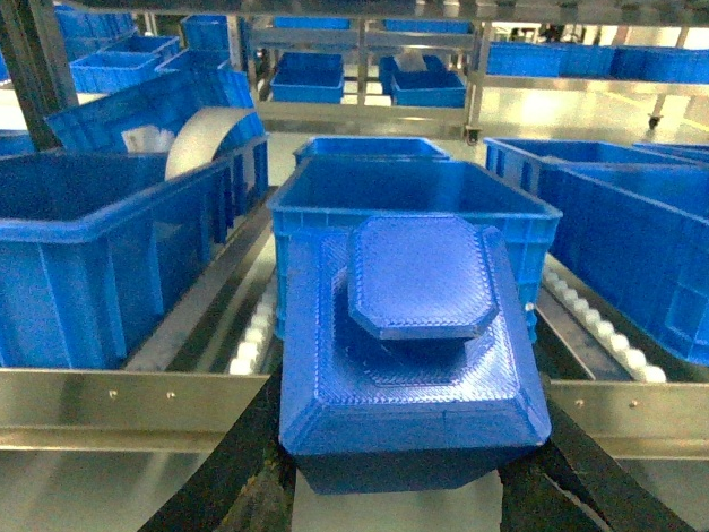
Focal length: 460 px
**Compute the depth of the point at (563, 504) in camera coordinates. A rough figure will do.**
6 cm, roughly.

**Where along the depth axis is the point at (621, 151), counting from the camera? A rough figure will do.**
118 cm, roughly.

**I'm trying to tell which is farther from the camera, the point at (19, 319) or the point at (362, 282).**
Looks like the point at (19, 319).

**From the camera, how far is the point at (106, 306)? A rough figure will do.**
The camera is 46 cm from the point at (106, 306).

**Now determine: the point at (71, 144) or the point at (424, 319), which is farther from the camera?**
The point at (71, 144).

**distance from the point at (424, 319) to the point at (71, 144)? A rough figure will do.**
roughly 102 cm

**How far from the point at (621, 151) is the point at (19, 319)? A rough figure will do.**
They're about 130 cm apart.

